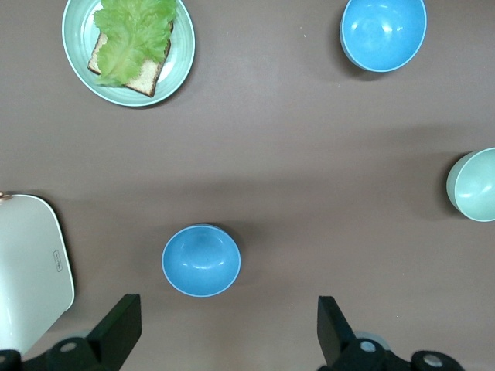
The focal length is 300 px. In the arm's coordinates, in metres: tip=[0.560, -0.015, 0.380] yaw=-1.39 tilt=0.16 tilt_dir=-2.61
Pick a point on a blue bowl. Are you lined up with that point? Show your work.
Blue bowl: pixel (202, 256)
Going straight down, the gripper lands at: (231, 172)
Offset right in the picture ≈ -0.059 m
Offset up in the picture ≈ -0.158 m
Picture right, in the arm's axes = (cos(yaw), sin(yaw)) = (cos(-1.39), sin(-1.39)) = (0.180, -0.984)
Picture up, in the arm's axes = (-sin(yaw), cos(yaw)) = (0.984, 0.180)
Move = offset right * picture right + offset up * picture up = -0.059 * (0.180, -0.984) + (-0.158) * (0.984, 0.180) = (-0.166, 0.030) m
New position = tip + move = (0.560, -0.015) + (-0.166, 0.030) = (0.394, 0.015) m
Length of the move = sqrt((-0.166)^2 + 0.030^2) = 0.169 m
Lined up (within 0.02 m)? 0.169 >= 0.02, so no
